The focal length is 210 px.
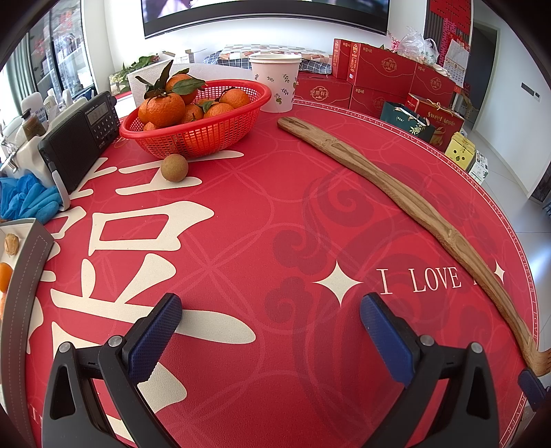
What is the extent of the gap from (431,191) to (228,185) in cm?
20.8

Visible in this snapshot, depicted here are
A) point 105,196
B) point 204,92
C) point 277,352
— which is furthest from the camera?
point 204,92

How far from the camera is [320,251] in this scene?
13.4 cm

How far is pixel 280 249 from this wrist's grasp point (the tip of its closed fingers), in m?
0.027

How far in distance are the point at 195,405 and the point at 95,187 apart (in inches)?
9.57

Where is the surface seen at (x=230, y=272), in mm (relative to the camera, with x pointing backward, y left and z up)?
(-126, 24, -22)

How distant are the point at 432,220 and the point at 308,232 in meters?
0.112

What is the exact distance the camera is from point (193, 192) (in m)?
0.168

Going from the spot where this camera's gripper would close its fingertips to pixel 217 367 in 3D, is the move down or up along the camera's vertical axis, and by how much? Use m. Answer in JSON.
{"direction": "down", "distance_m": 0.034}

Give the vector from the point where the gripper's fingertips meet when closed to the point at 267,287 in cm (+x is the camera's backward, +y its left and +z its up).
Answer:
(1.0, 0.1, 0.5)

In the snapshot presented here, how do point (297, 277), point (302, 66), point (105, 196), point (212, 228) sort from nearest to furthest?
point (297, 277)
point (212, 228)
point (105, 196)
point (302, 66)

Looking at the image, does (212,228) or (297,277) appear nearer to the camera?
(297,277)

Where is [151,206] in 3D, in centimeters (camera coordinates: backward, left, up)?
(-15.9, 10.1, 2.5)

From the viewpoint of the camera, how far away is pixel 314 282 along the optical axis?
12.2 cm

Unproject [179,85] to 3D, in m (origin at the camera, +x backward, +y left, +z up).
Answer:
(-0.167, 0.096, 0.158)

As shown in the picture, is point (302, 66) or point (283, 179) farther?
point (302, 66)

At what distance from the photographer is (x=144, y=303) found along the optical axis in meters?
0.112

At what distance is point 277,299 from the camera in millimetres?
116

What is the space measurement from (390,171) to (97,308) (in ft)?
0.947

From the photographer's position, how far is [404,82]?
0.832 m

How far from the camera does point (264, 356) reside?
0.319ft

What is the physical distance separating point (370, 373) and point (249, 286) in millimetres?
87

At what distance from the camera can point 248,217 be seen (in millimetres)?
150

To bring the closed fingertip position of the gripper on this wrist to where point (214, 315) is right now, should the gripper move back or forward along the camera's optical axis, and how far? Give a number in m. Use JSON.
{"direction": "back", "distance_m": 0.021}

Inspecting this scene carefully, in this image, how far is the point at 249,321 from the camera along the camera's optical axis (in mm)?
109

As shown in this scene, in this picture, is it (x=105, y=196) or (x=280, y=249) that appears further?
(x=105, y=196)
